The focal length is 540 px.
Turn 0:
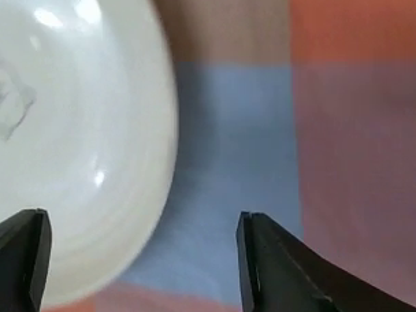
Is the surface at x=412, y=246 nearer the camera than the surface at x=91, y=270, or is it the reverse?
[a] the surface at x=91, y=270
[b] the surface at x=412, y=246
b
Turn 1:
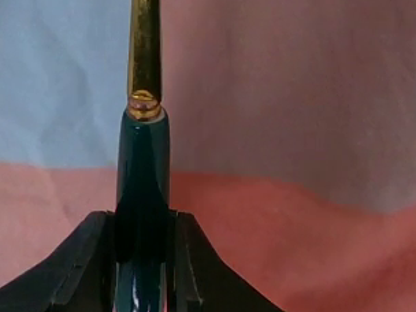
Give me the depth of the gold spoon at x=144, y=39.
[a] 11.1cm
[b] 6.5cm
a
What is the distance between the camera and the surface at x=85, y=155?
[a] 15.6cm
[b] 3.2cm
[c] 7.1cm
a
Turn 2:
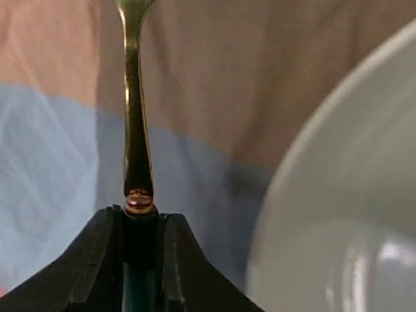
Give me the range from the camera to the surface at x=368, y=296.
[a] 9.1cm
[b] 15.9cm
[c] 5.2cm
b
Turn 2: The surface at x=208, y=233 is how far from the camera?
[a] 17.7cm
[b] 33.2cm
a
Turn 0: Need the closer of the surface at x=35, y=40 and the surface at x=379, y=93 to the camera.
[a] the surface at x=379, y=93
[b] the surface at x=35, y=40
a
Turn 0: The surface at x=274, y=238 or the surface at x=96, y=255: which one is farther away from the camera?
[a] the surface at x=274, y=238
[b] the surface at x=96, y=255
b
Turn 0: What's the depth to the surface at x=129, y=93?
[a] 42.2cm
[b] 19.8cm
b
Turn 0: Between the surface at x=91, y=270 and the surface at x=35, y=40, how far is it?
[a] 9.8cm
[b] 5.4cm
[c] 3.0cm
a
